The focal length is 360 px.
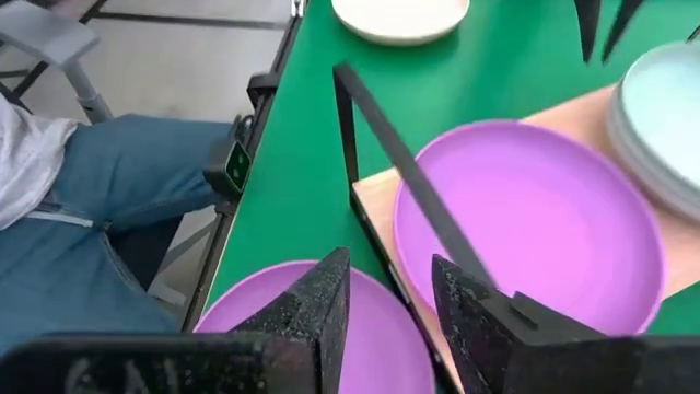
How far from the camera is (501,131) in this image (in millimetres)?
315

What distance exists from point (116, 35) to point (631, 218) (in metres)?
2.274

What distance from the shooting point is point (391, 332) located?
28.4 centimetres

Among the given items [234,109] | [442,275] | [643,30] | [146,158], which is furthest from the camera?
[234,109]

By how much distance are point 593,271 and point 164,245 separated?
0.743 meters

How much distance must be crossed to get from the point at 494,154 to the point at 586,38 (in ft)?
0.412

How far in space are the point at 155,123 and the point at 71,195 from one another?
18.7cm

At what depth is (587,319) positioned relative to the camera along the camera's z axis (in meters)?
0.242

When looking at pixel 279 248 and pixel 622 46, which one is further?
pixel 622 46

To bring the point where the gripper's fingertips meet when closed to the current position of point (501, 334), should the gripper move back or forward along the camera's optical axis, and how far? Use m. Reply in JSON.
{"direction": "back", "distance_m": 0.045}

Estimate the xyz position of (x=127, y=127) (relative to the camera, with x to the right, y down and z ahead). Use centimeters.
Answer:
(-41.3, -13.3, 64.6)

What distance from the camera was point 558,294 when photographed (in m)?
0.254

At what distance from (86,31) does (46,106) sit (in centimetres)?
134.9

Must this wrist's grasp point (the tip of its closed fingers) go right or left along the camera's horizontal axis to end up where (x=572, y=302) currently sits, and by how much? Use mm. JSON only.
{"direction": "right", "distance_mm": 147}

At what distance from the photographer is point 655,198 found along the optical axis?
0.296 m

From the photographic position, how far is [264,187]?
0.378 m

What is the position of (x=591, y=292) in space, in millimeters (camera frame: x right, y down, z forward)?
(172, 67, 252)

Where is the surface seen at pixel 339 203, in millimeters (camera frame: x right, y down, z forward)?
(-12, 3, 365)

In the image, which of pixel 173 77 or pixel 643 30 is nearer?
pixel 643 30

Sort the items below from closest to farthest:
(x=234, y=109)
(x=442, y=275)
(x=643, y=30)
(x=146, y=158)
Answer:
(x=442, y=275) < (x=643, y=30) < (x=146, y=158) < (x=234, y=109)

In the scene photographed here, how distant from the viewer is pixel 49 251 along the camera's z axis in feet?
1.749

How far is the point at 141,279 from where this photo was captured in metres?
0.691

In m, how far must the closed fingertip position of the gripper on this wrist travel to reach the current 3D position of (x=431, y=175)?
0.207

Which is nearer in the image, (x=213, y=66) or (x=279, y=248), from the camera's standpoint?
(x=279, y=248)

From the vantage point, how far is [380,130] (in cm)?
18.5

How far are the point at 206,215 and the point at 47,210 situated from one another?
61.0 cm

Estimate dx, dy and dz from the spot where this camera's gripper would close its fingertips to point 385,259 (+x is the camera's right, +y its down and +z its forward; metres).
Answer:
(0.019, 0.033, 0.196)
